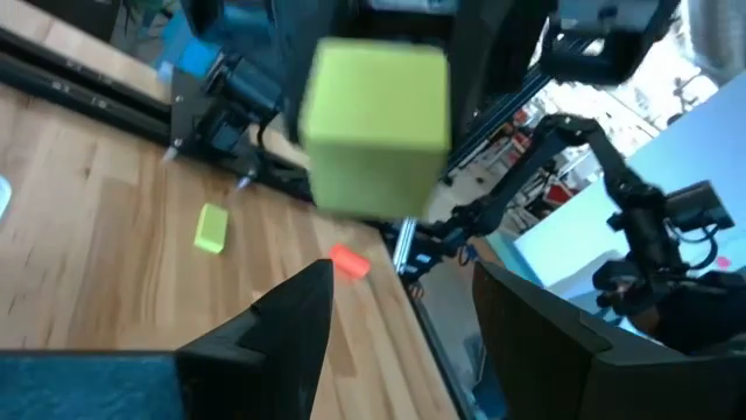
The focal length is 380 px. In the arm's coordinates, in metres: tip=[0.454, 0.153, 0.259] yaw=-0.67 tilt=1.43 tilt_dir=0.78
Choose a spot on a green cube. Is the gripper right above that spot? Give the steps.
Green cube: pixel (375, 126)
Where the gripper would land: below the picture
Error right in the picture: about -0.036 m
Error up in the picture: about 0.000 m
Picture right, in the arm's axes = (cos(yaw), sin(yaw)) = (cos(-0.67), sin(-0.67)) = (0.784, -0.621)
Picture up, in the arm's axes = (-sin(yaw), cos(yaw)) = (0.621, 0.784)
Move = error right * picture right + error up * picture up = -0.036 * (0.784, -0.621) + 0.000 * (0.621, 0.784) = (-0.028, 0.022) m
Target = tip + move = (0.454, 0.153) + (-0.028, 0.022) = (0.426, 0.175) m
Distance to move = sqrt((-0.028)^2 + 0.022^2) = 0.036 m
Lined up (within 0.02 m)? 0.036 >= 0.02, so no
